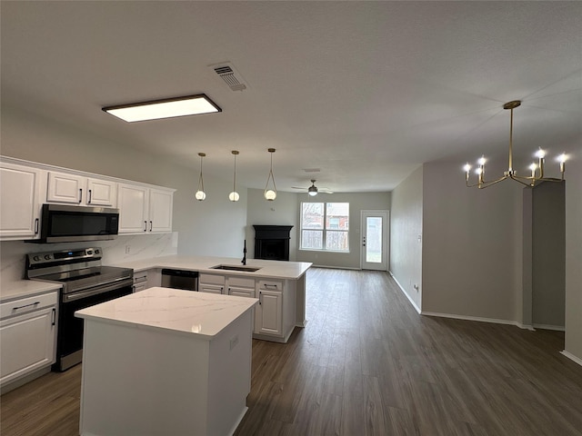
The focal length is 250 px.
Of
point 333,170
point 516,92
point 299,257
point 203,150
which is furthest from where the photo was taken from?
point 299,257

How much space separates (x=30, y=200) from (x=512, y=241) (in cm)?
614

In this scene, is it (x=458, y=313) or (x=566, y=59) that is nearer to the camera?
(x=566, y=59)

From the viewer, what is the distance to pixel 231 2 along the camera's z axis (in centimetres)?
121

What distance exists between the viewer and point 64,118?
2748mm

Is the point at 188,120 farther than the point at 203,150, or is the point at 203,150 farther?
the point at 203,150

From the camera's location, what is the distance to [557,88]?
192 cm

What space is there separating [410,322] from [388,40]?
3.82 meters

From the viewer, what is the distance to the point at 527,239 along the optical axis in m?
3.80

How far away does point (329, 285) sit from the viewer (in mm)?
6098

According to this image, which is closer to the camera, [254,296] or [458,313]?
[254,296]

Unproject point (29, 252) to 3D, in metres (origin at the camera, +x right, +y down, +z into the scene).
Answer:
(-2.70, 0.36, 2.60)

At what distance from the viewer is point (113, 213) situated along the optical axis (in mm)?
3164

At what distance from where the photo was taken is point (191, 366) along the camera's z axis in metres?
1.46

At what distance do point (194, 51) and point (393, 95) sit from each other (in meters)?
1.52

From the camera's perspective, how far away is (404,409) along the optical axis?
81.1 inches

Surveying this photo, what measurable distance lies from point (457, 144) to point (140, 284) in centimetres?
460

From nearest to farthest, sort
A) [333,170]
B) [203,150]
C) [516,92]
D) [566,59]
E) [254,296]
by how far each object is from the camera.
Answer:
[566,59]
[516,92]
[254,296]
[203,150]
[333,170]

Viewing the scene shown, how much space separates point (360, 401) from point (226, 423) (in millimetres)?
1123

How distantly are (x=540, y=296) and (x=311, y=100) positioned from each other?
4.52 meters

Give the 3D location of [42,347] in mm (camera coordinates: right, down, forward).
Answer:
(-2265, 1180, 2297)

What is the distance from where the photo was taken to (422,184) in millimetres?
4355

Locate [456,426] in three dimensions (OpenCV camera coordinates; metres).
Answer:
(1.24, 1.56, 1.89)
